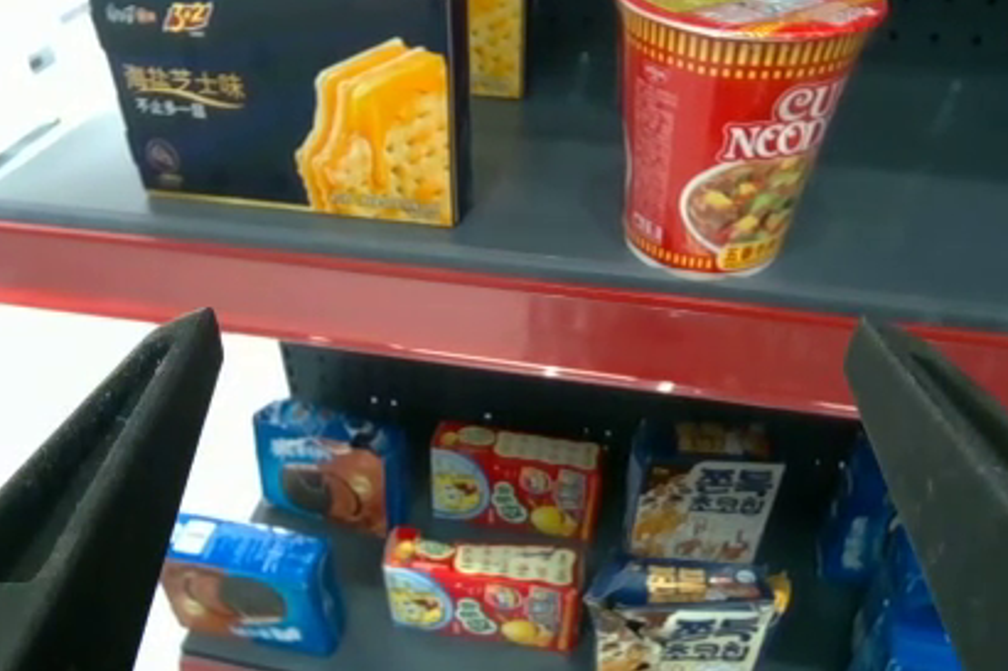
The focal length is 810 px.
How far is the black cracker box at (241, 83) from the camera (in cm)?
32.3
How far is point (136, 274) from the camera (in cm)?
31.7
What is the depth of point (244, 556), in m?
0.504
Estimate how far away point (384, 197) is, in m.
0.325
